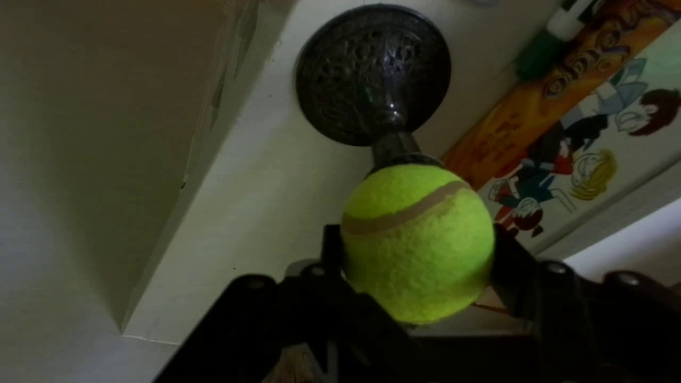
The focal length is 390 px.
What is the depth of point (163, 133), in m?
0.674
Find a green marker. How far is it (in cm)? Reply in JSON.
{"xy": [548, 48], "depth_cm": 21.8}
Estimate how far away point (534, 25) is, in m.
0.221
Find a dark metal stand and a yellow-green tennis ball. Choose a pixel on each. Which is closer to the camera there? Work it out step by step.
Dark metal stand: pixel (367, 74), depth ≈ 21.4 cm
Yellow-green tennis ball: pixel (418, 244), depth ≈ 13.3 cm
Comparison: 13.3 < 21.4
Closer: yellow-green tennis ball
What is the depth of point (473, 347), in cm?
9.2
